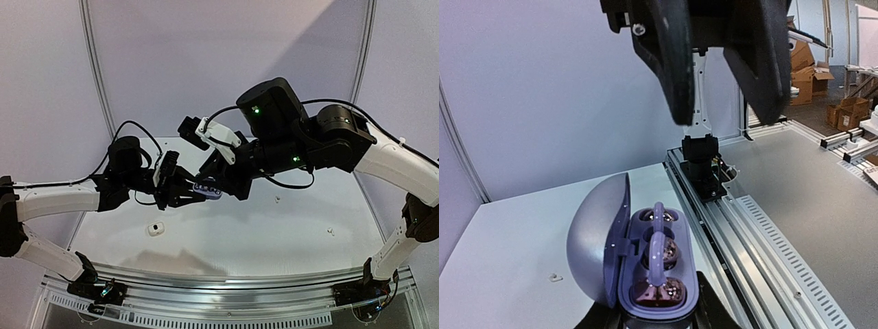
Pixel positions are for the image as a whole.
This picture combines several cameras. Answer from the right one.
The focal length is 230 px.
I'd like to know how much farther point [748, 39] is than the charging case near [659, 288] from where the camera is.
2.4 cm

Estimate the true distance between the earbud near [657, 250] and point [460, 106].
87.2 cm

Which one is more distant from the lens: the earbud near [657, 250] or point [460, 106]?
point [460, 106]

